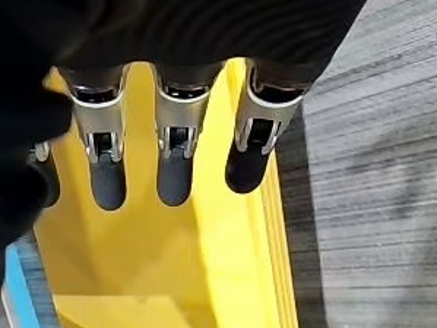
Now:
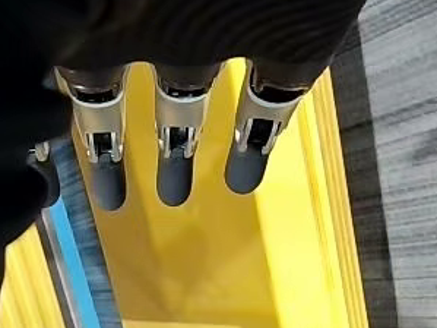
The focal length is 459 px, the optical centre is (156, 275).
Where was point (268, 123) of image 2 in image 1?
on the gripper
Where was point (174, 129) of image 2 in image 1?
on the gripper
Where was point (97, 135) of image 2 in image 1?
on the gripper
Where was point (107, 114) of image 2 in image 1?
on the gripper
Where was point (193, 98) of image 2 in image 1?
on the gripper
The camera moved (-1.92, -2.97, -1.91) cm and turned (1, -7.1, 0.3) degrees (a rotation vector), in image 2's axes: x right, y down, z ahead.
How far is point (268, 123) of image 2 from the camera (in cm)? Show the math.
Same point in image 1: it moves with the camera, so can't triangulate
Estimated depth ≈ 13.7 cm
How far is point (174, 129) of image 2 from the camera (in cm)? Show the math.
Same point in image 1: it moves with the camera, so can't triangulate
Estimated depth ≈ 14.9 cm
